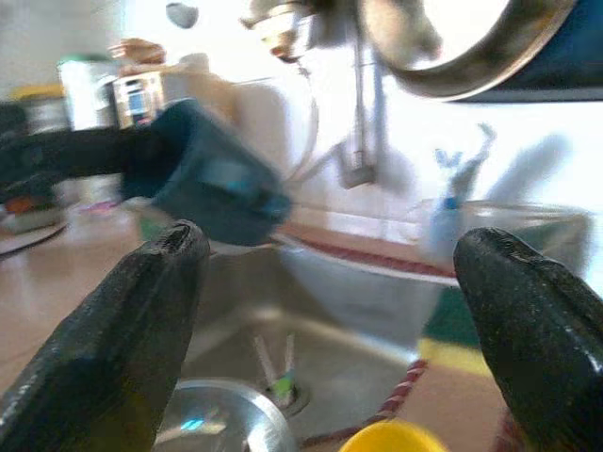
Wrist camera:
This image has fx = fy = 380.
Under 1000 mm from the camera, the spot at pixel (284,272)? Yes.
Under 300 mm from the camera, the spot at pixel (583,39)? No.
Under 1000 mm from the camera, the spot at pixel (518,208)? Yes.
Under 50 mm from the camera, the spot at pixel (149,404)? No.
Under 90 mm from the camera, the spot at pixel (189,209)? No.
